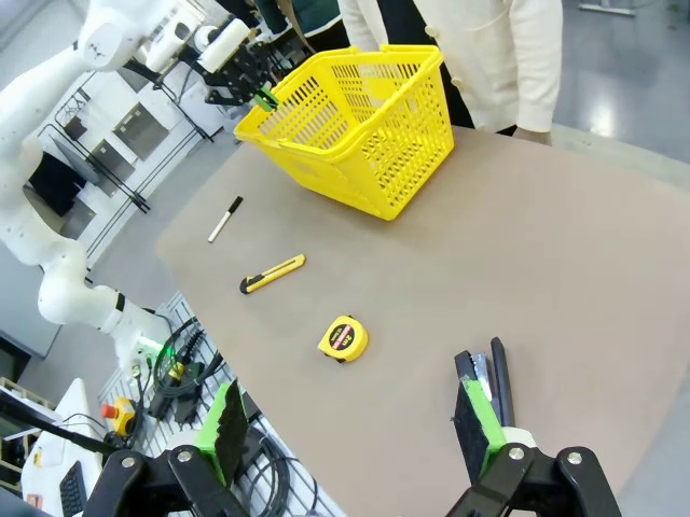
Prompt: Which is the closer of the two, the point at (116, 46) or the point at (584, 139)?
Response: The point at (116, 46).

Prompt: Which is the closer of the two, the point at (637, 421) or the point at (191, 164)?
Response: The point at (637, 421).

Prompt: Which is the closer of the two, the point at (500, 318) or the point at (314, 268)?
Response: The point at (500, 318).

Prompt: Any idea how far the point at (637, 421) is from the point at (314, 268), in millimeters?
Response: 527 mm.

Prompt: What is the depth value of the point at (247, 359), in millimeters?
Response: 618 mm.

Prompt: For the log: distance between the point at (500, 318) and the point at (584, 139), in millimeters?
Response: 1639 mm.

